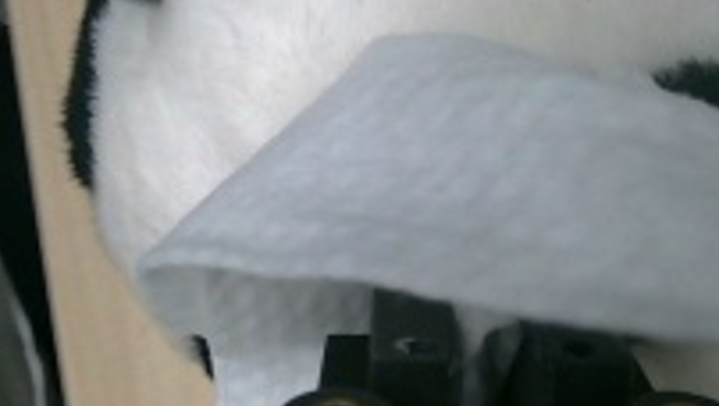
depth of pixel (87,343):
22 cm
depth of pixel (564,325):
8 cm
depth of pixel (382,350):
8 cm
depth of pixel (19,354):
31 cm
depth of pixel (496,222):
8 cm
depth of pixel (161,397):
21 cm
